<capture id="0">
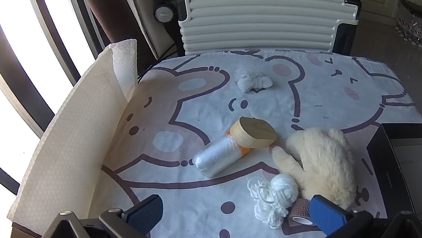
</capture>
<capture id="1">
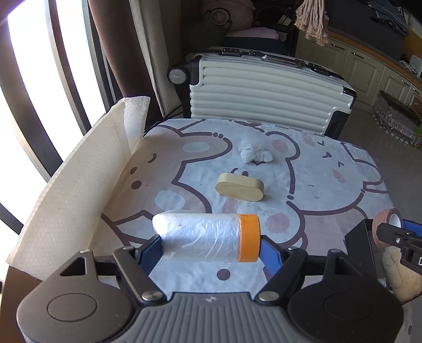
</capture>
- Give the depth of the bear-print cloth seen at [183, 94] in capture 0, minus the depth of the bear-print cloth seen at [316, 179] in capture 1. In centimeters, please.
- 7.1 cm
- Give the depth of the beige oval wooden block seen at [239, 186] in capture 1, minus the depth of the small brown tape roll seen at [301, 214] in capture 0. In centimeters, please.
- 8.7 cm
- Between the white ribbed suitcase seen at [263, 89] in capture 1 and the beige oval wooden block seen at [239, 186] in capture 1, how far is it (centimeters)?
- 29.1 cm
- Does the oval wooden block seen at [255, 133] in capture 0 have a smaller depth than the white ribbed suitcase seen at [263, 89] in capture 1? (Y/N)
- Y
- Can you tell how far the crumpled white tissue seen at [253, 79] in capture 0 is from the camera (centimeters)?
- 45.4 cm
